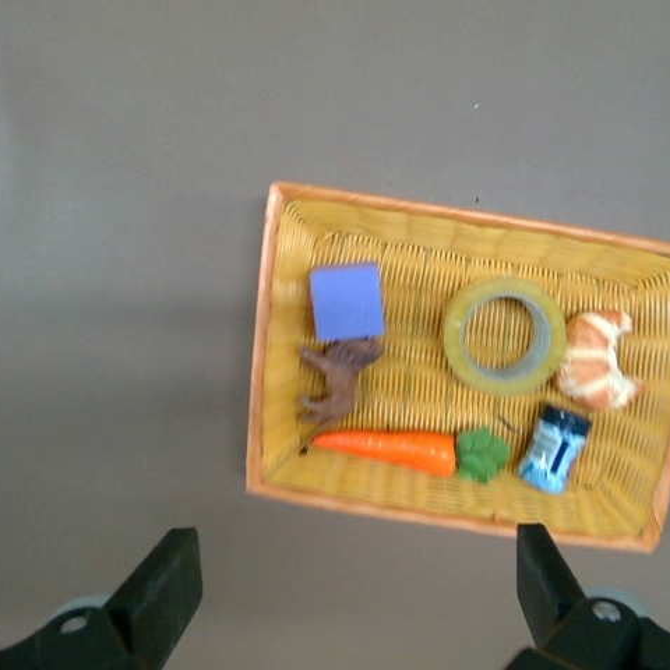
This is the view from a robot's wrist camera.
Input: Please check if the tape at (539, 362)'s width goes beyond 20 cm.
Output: No
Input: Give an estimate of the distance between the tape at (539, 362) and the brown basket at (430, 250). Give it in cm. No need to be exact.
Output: 15 cm
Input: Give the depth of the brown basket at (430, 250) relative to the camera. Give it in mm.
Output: 526 mm
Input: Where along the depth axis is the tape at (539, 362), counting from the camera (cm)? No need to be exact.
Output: 50 cm
